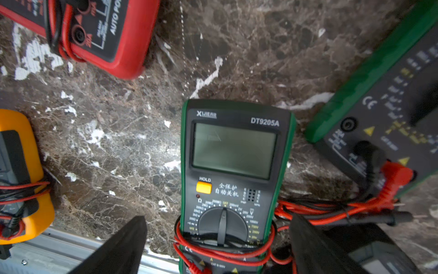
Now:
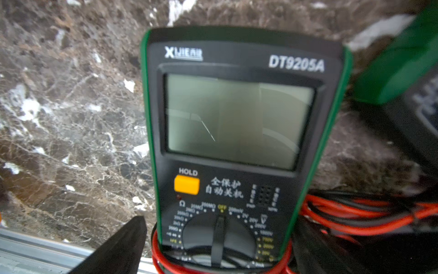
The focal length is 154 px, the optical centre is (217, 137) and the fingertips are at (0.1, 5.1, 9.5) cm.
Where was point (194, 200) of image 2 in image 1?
[208, 198]
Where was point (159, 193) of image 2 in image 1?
[185, 194]
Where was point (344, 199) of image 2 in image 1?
[307, 202]
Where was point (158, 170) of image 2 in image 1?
[186, 178]
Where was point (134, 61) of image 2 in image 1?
[172, 109]
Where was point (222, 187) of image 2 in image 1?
[225, 189]
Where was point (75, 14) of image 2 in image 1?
[140, 82]
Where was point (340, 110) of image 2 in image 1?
[300, 143]
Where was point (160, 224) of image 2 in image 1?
[183, 215]
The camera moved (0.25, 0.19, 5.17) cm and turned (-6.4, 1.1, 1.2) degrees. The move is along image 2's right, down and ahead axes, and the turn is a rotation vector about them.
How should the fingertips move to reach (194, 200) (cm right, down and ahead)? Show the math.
Same point in image 1: (208, 198)
Lens distortion: small, but non-square pixels can throw off triangulation
Estimated depth ≈ 8.2 cm
Right of the camera ≈ -1.2 cm
Down from the camera ≈ 3.1 cm
From the fingertips = (right, down, depth) - fingertips = (-1.2, 3.1, 8.2) - (0.1, 5.1, 9.5) = (-1.3, -2.0, -1.3) cm
Would closing now pinch that exact spot? no
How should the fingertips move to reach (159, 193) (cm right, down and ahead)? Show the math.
Same point in image 1: (185, 194)
Lens distortion: small
With the camera's turn undone = (185, 194) rotated by (6.4, -1.1, -1.2) degrees = (184, 176)
Shift in x = 184 - 159 = 25 px
Pixels from centre = 184 - 217 = -33 px
Depth = (focal length · move right - pixels from centre · move ahead) / shift = (154 · 0.25 - (-33) · 5.17) / 25 = (38.5 - (-170.61)) / 25 = 209.11 / 25 = 8.4 cm
Right of the camera ≈ -3.2 cm
Down from the camera ≈ 2.9 cm
From the fingertips = (right, down, depth) - fingertips = (-3.2, 2.9, 8.4) - (0.1, 5.1, 9.5) = (-3.3, -2.2, -1.1) cm
Would closing now pinch that exact spot? no
